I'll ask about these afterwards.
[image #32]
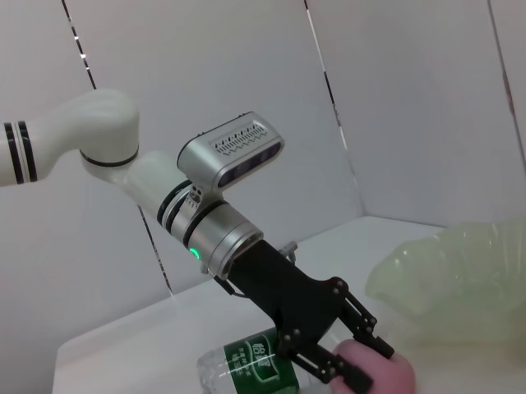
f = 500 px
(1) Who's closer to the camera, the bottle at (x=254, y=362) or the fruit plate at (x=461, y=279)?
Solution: bottle
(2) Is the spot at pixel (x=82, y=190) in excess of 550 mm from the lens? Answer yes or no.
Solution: Yes
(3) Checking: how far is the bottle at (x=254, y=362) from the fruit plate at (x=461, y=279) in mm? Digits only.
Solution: 251
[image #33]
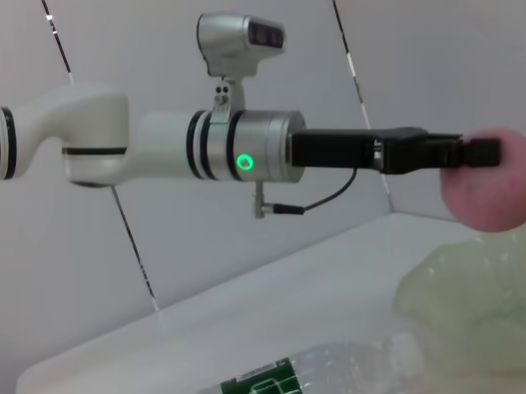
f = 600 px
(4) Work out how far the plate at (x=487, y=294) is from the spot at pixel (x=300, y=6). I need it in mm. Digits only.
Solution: 535
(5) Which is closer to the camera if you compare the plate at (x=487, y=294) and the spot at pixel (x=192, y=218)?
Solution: plate at (x=487, y=294)
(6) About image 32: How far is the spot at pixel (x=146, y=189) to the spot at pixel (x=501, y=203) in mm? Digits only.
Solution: 455
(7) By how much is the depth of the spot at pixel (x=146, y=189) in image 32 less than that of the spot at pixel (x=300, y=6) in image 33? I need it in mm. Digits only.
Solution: 441
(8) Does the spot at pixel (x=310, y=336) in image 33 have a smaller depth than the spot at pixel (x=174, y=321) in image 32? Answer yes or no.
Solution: Yes
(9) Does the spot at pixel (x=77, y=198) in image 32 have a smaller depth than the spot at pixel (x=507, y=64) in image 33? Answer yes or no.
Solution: No
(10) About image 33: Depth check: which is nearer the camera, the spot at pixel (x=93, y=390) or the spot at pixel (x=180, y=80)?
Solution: spot at pixel (x=93, y=390)
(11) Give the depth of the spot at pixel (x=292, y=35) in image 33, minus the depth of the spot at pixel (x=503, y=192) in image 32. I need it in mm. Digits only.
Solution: 258
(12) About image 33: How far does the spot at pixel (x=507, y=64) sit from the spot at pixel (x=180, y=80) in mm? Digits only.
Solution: 436
